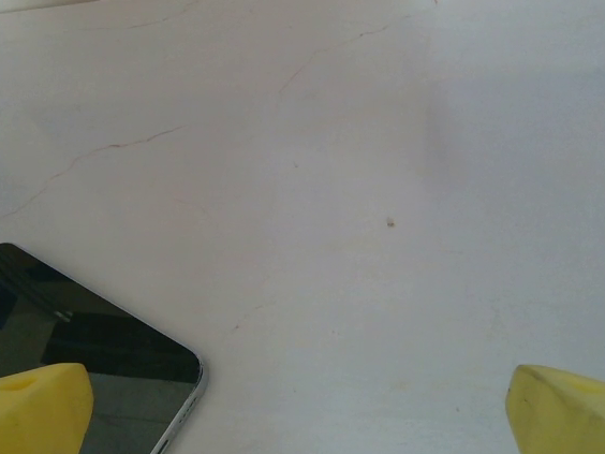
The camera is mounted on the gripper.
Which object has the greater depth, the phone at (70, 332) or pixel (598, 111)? Pixel (598, 111)
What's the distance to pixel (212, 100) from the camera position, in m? 0.285 metres
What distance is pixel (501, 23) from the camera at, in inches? 11.2 inches
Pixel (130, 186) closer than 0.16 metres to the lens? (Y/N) N
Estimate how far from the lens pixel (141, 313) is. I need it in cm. 18.8 centimetres
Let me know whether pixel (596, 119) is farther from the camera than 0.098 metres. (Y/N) Y
